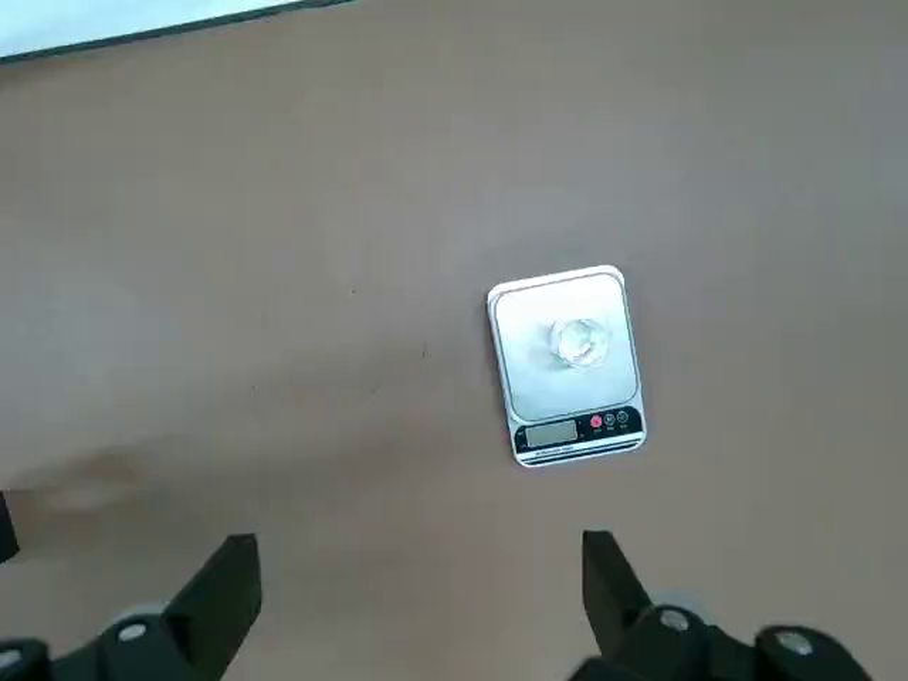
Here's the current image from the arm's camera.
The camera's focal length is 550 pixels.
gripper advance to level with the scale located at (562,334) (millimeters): 419
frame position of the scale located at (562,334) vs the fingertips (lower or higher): higher
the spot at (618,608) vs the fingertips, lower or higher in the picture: lower
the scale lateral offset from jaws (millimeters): right 117
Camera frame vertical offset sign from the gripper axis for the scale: up
